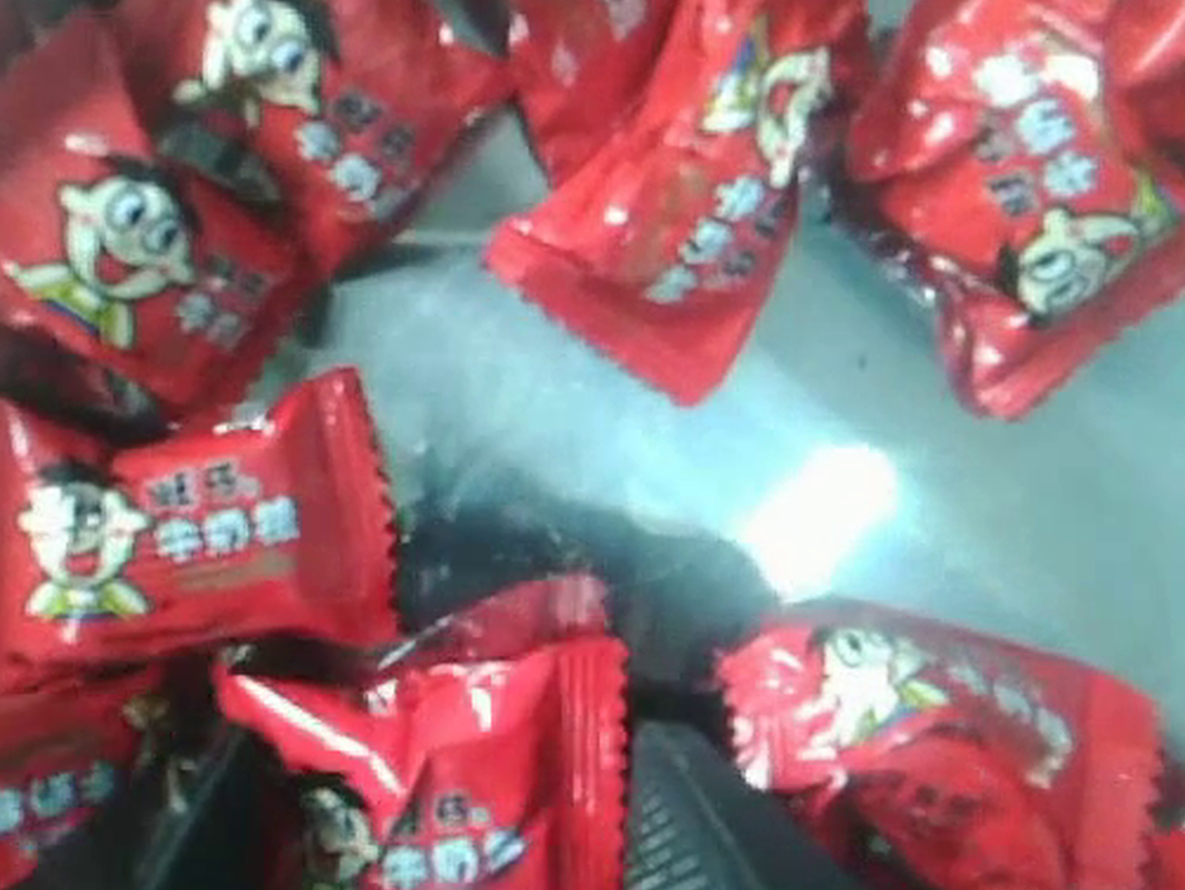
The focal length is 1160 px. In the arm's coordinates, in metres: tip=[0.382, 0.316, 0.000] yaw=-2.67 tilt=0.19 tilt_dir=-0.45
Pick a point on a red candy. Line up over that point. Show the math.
Red candy: pixel (83, 555)
Spot straight below the gripper: (445, 808)
Gap right in the image ≈ -0.032 m
Gap up in the image ≈ 0.029 m
Image right, in the arm's axes = (cos(yaw), sin(yaw)) = (cos(-2.67), sin(-2.67)) = (-0.891, -0.454)
Image up, in the arm's axes = (-sin(yaw), cos(yaw)) = (0.454, -0.891)
Move = gap right × image right + gap up × image up = -0.032 × (-0.891, -0.454) + 0.029 × (0.454, -0.891) = (0.042, -0.011) m
New position = tip + move = (0.382, 0.316) + (0.042, -0.011) = (0.424, 0.305) m
Distance to move = √(0.042² + (-0.011)²) = 0.043 m
Already lined up (within 0.02 m)? 0.043 ≥ 0.02, so no
